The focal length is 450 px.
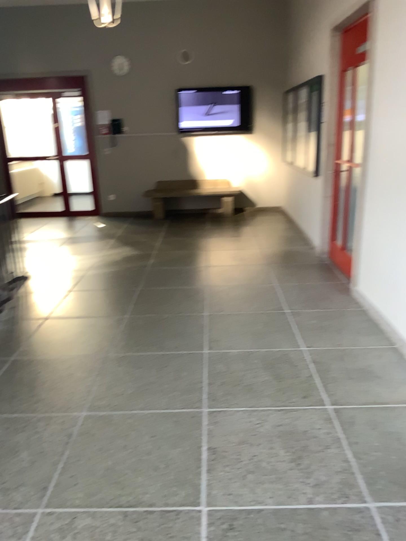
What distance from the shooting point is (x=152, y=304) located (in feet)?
13.1

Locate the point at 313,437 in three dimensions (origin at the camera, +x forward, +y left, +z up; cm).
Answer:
(225, -55, -85)

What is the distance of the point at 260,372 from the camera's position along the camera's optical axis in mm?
2861

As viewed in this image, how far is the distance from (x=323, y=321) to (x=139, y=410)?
1715 mm

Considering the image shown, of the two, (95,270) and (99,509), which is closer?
(99,509)

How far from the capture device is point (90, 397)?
2.66m

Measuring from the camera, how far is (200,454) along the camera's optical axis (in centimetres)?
216

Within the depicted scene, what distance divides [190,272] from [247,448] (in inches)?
108

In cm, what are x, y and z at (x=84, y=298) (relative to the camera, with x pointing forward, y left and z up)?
(421, 112, -27)

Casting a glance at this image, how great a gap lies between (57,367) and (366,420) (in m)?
1.95

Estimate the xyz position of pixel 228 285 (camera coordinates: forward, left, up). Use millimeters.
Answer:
(4398, -241, -161)

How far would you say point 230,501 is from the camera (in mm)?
1892

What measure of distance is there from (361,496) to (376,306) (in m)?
1.91

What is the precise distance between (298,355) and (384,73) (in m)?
2.14

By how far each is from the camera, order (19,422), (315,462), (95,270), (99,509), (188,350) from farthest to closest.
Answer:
(95,270) > (188,350) > (19,422) > (315,462) > (99,509)

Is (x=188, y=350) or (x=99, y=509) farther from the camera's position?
(x=188, y=350)

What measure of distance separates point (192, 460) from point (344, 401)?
95 cm

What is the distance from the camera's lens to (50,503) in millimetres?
1923

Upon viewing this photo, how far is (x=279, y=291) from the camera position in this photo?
13.8ft

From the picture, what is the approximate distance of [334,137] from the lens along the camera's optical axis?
4777mm

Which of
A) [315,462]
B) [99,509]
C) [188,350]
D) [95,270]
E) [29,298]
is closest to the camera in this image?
[99,509]

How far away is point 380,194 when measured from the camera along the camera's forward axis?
3408 millimetres
